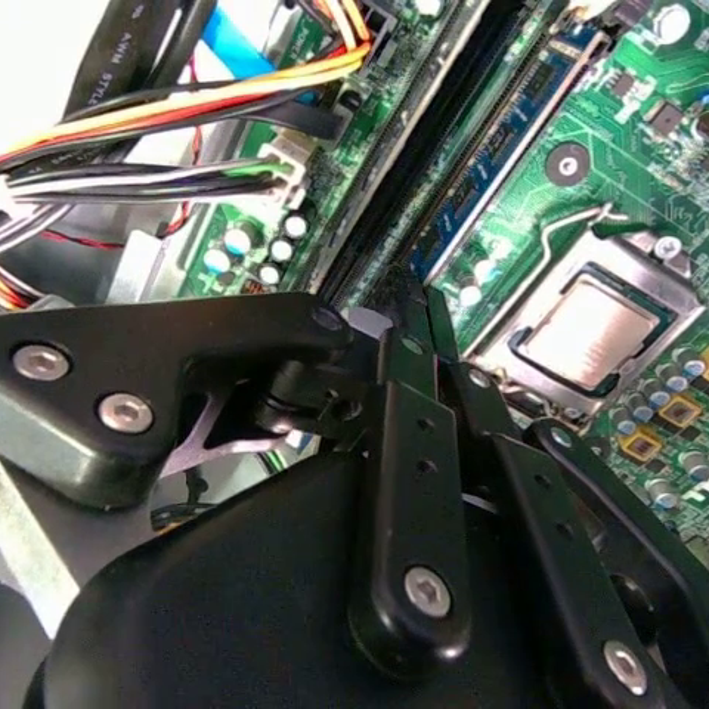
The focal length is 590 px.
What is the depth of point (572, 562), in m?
0.08
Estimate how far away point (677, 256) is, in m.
0.17
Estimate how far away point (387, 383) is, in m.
0.10
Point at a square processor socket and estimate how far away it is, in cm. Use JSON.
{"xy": [594, 331], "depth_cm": 18.0}
